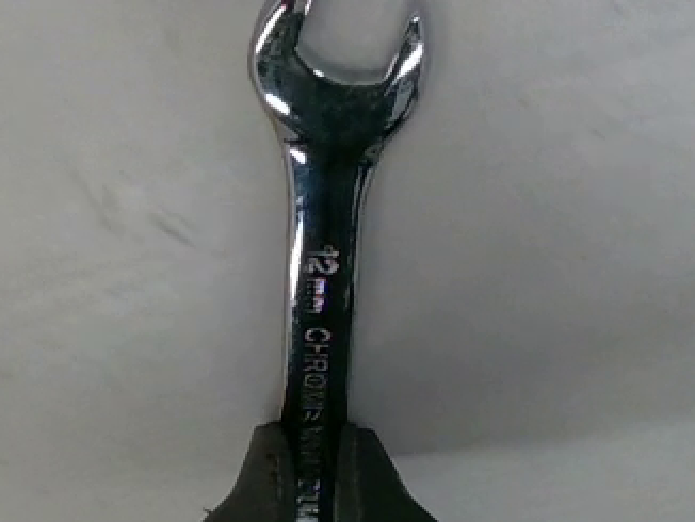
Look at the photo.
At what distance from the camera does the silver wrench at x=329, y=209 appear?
0.125 meters
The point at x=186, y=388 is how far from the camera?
0.143 meters
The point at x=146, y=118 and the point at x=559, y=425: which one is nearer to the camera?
the point at x=146, y=118
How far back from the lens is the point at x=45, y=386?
0.144 meters
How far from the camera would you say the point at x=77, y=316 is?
0.138 meters
